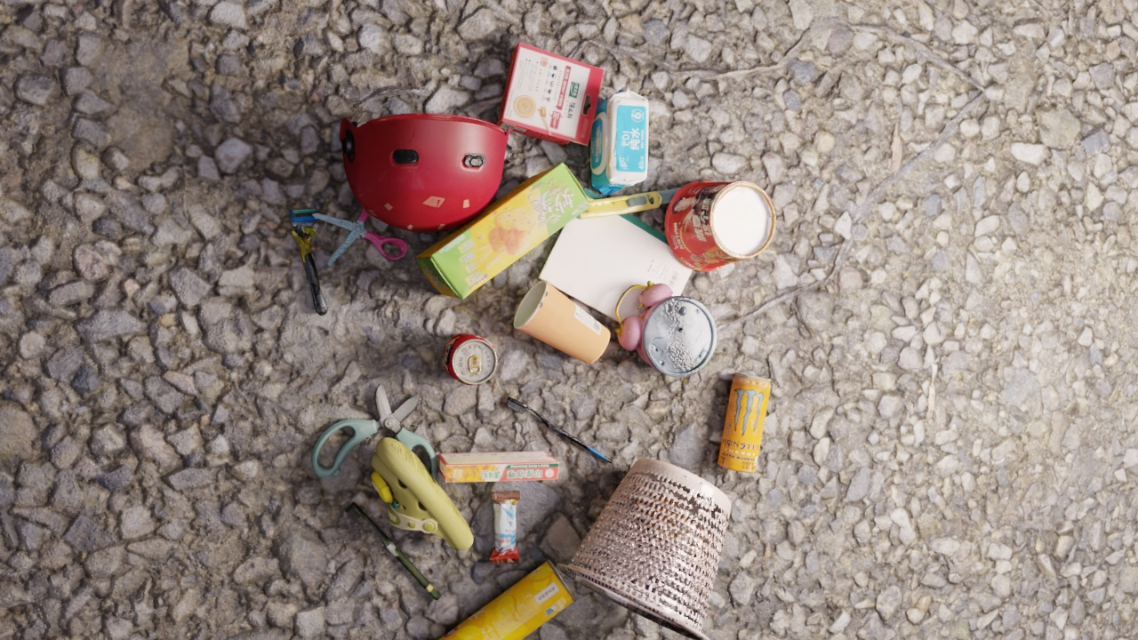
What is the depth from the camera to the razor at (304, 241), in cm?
107.6
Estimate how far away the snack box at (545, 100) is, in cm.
114.2
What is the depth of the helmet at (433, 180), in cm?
101.0
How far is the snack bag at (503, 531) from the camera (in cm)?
116.1
